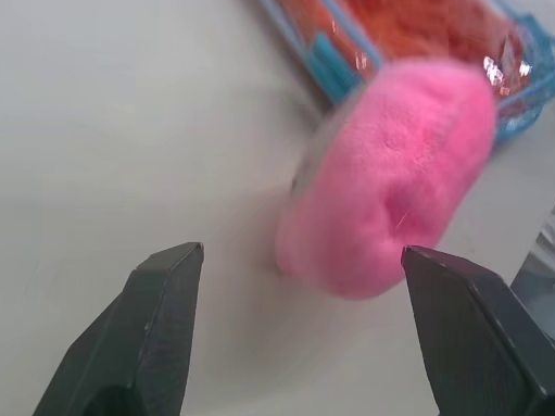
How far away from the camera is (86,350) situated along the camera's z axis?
62mm

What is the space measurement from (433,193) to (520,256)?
187 mm

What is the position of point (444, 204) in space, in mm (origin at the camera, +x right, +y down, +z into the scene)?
(48, -1, 124)

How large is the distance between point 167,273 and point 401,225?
71 millimetres

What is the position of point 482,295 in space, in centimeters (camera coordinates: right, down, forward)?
(3.4, 1.4, 6.9)

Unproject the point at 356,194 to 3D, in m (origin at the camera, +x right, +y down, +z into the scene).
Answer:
(0.021, -0.003, 0.112)

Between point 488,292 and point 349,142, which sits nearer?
point 488,292

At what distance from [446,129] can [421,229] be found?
29 mm

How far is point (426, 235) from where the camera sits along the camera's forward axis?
0.419 feet

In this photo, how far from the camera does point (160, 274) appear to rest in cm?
7.5

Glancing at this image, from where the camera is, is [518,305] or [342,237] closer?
[518,305]

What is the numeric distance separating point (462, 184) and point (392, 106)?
3.1cm

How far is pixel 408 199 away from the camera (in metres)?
0.116

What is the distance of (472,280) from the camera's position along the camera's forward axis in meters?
0.073

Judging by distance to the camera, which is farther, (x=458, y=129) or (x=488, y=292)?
(x=458, y=129)

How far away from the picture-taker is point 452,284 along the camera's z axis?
7.8 centimetres

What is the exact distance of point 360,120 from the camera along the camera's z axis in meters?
0.121

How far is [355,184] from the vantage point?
0.112 m

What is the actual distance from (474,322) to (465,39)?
241 millimetres

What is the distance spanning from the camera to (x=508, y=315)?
2.58 inches

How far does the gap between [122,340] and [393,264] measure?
83mm
